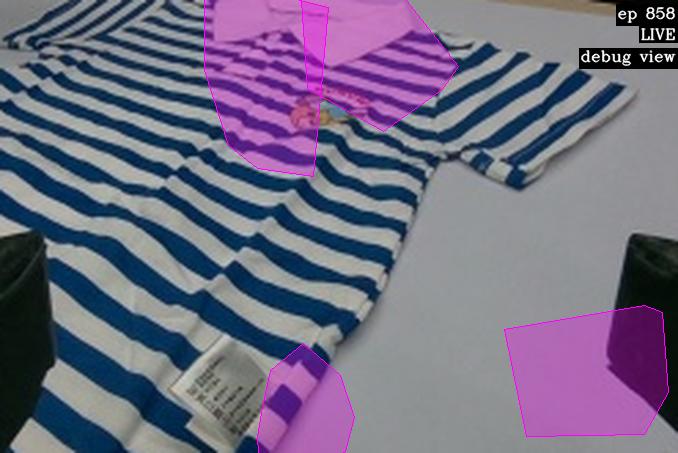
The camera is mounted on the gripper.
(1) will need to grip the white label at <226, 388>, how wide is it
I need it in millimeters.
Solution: 23
